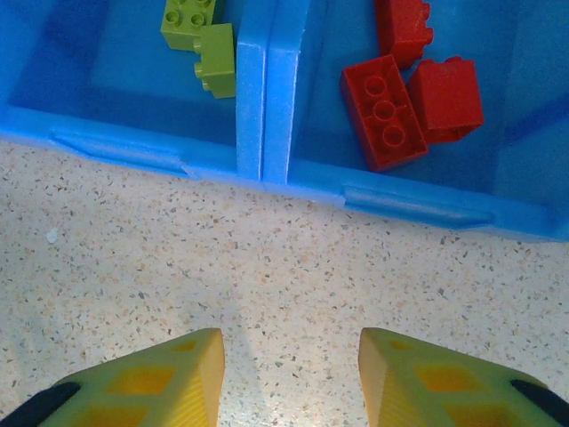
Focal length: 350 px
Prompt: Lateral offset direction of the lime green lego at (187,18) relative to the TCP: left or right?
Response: left

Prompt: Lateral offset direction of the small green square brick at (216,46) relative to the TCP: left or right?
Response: left

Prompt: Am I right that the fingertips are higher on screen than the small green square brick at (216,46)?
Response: No.

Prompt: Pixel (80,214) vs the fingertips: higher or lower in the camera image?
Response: Higher.

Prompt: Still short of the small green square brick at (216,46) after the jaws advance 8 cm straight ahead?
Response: Yes

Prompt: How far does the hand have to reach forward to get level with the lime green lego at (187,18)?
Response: Roughly 18.4 cm.

